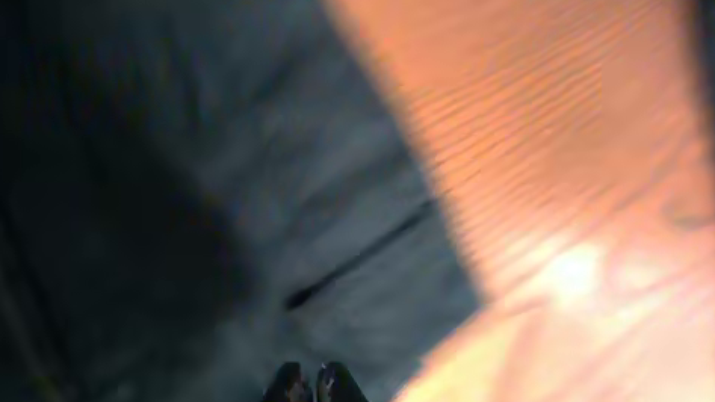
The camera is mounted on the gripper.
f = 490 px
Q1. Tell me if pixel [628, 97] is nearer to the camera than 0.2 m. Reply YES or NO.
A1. NO

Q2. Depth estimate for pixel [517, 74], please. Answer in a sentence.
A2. The distance from the camera to pixel [517, 74] is 0.230 m.

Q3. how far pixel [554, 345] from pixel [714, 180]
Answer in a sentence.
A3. The estimated distance from pixel [714, 180] to pixel [554, 345] is 0.184 m.

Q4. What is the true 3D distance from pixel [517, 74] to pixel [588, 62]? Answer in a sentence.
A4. The distance separating pixel [517, 74] and pixel [588, 62] is roughly 0.056 m.

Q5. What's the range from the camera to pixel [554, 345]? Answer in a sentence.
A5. Pixel [554, 345] sits 0.252 m from the camera.

